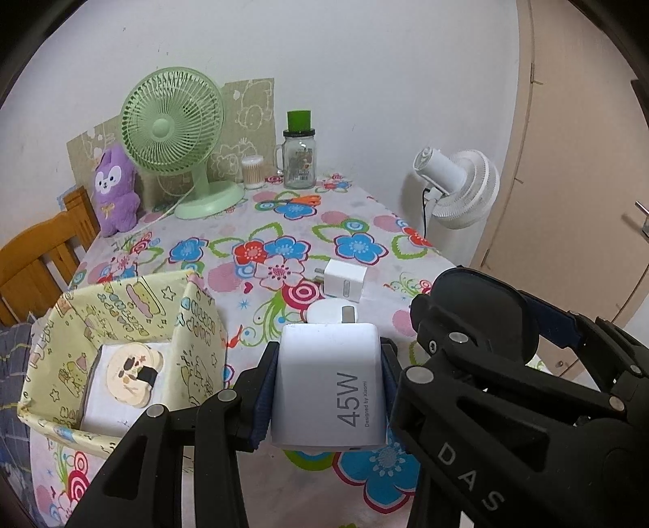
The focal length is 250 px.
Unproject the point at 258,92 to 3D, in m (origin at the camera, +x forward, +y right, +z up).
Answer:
(0.472, -0.171, 0.478)

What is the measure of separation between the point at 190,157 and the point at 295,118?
23.4cm

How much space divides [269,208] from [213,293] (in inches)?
9.73

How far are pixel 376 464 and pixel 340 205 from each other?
44.8 centimetres

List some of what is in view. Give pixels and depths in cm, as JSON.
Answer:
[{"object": "white charger", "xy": [331, 386], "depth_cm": 9.2}, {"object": "yellow paper box", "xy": [199, 325], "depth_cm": 17.4}, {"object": "desk", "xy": [406, 239], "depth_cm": 40.1}, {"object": "white floor fan", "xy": [458, 186], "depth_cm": 65.0}, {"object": "square adapter", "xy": [345, 280], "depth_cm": 27.9}, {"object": "small round plug", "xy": [325, 313], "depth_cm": 26.1}]

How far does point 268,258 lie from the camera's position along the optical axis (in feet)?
1.175

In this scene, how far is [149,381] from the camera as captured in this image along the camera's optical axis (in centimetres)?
18.9

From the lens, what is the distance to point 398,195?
0.845 metres

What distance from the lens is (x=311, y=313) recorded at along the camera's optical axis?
0.858 ft

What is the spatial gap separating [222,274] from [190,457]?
0.274m

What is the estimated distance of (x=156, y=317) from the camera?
20.2 centimetres

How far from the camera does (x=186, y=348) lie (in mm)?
144

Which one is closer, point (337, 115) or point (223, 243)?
point (223, 243)

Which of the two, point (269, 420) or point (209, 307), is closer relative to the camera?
point (269, 420)

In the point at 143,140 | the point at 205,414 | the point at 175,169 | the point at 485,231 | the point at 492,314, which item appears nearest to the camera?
the point at 205,414

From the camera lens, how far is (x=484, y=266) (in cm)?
119.5

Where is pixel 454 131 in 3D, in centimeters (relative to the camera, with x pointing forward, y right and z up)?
(72.5, 48.0, 57.5)

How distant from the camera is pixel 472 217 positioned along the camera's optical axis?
0.632 metres
